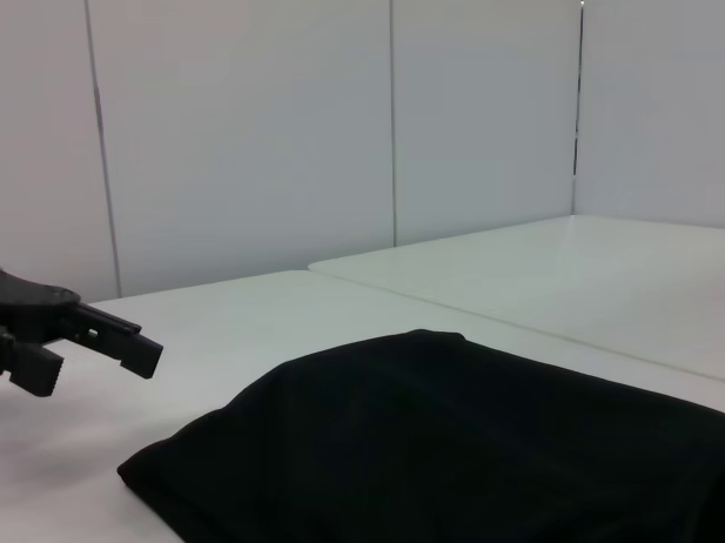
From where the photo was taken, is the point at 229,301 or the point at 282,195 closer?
the point at 229,301

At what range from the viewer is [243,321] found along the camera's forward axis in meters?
0.682

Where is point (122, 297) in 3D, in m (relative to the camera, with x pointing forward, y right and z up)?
(0.857, -0.285, -0.031)

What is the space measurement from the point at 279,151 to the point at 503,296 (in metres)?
0.368

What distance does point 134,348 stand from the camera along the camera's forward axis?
0.446 metres

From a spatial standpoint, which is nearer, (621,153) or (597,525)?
(597,525)

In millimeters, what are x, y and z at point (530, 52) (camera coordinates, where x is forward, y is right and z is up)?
(1141, 269, 351)

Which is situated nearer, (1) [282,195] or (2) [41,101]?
(2) [41,101]

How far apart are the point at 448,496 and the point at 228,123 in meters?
0.650

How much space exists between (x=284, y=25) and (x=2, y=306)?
23.42 inches

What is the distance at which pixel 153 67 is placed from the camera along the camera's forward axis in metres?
0.829

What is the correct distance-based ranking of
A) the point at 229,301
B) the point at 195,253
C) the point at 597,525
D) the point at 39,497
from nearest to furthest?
the point at 597,525 → the point at 39,497 → the point at 229,301 → the point at 195,253

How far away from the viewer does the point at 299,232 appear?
96.9 centimetres

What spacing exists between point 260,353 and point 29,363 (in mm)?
218

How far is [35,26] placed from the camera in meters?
0.759

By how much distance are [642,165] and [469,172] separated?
0.292 m

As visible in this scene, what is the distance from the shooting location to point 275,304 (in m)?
0.738

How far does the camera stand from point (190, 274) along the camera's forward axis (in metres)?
0.898

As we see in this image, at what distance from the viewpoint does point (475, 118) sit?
43.49 inches

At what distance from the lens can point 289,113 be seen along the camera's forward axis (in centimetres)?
92.9

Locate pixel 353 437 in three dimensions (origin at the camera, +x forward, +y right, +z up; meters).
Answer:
(0.409, -0.005, -0.095)

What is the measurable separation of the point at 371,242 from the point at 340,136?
6.38 inches

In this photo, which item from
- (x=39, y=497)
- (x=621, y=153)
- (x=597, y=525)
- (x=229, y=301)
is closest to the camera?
(x=597, y=525)
